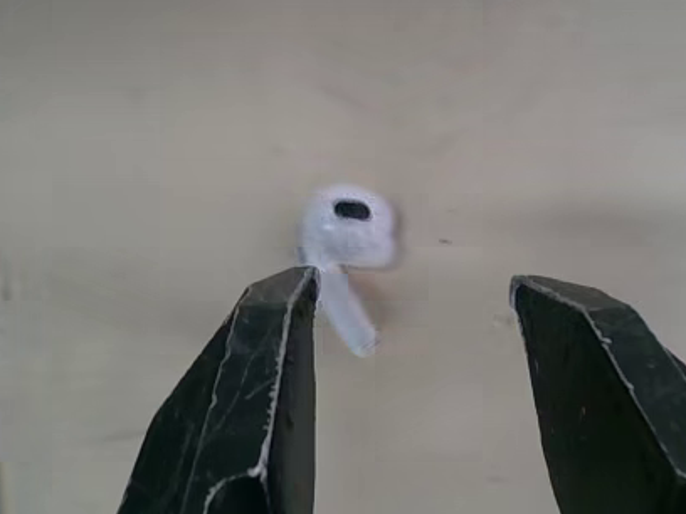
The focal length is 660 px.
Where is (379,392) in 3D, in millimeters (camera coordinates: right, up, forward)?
(6, -22, 107)

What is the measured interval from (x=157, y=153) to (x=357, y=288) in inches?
1.61

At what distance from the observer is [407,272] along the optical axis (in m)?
0.112

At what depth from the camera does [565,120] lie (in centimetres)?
11.0

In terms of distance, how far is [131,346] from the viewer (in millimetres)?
117

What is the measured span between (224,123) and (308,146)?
0.015 meters

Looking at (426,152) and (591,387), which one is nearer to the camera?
(591,387)

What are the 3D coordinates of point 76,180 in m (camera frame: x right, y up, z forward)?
(-0.045, 0.013, 0.113)

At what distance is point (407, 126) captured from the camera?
0.110 meters

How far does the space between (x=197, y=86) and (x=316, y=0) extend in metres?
0.025

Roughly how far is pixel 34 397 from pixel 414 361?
67 mm

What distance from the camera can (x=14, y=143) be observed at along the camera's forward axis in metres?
0.113

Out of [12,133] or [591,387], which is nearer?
[591,387]

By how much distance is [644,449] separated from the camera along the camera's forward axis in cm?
6.2

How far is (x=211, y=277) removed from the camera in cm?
11.4

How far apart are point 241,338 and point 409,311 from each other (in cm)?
4.4

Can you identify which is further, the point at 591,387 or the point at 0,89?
the point at 0,89

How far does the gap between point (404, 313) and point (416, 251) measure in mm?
11

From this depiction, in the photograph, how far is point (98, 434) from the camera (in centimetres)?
11.8

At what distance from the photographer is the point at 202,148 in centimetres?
11.2

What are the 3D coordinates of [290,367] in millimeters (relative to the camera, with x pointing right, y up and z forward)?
(-6, -12, 72)
